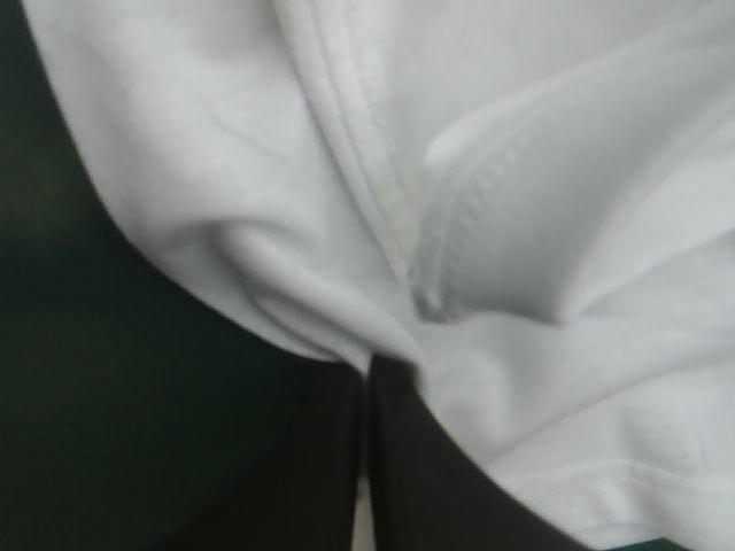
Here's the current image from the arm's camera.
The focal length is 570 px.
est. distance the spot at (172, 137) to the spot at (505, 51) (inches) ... 2.4
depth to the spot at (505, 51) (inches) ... 4.0
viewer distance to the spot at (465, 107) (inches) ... 4.1
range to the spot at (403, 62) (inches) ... 3.8
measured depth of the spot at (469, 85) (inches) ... 4.0
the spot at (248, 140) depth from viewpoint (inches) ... 3.7
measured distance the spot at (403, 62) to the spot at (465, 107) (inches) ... 0.6
